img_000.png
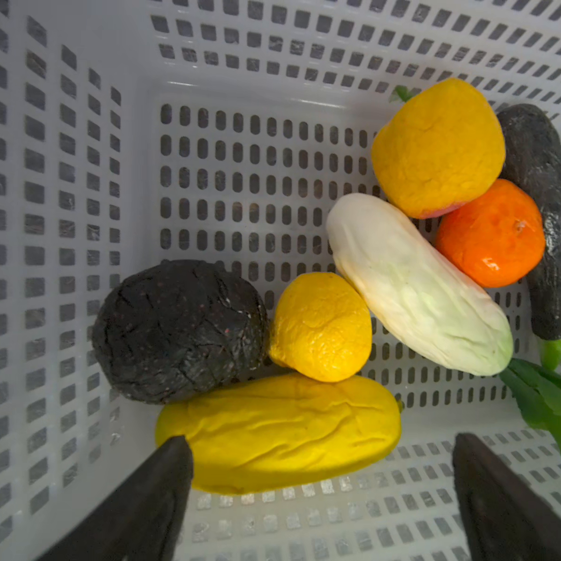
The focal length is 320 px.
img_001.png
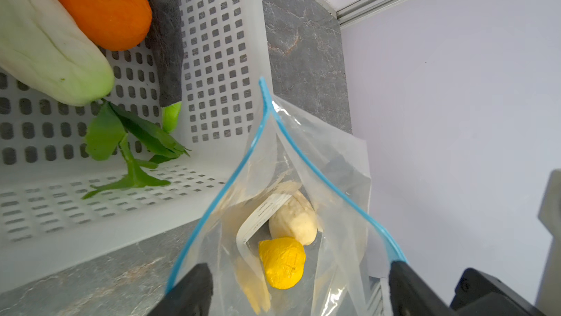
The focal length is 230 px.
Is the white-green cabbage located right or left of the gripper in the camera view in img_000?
right
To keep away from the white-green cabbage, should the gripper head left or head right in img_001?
right
